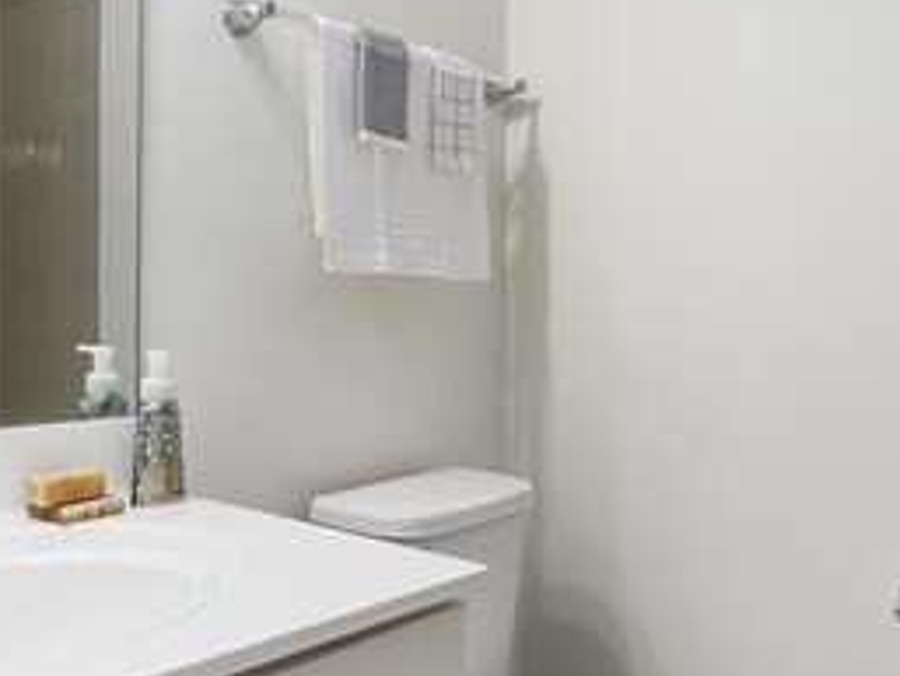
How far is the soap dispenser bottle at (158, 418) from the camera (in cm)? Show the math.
Edges: (158, 349), (158, 505)
True size ≈ 19.9 cm
Size in pixels = 505 − 349 = 156 px
Focal length ≈ 980 px
Distance = focal length × true size ÷ size in pixels = 980 × 19.9 ÷ 156 = 125.0 cm
